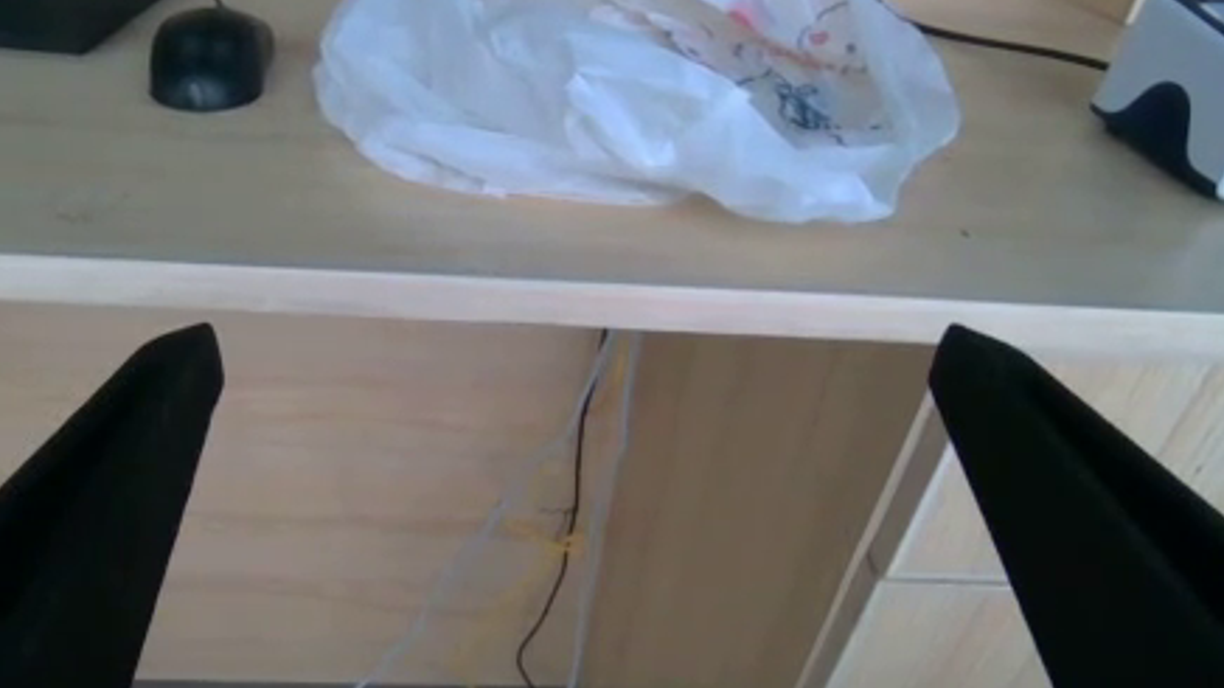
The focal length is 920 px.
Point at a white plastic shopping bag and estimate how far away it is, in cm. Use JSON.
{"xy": [602, 46], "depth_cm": 29.9}
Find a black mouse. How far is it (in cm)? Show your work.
Position in the image: (214, 40)
Opposite edges: (153, 60), (270, 60)
Size in the image = 270 - 153 = 117 px
Physical size ≈ 5.3 cm
Depth = focal length · physical size / size in the image = 920 · 5.3 / 117 = 41.7 cm
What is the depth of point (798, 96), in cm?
45.9
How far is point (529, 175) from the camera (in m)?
0.35
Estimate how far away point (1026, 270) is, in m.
0.34
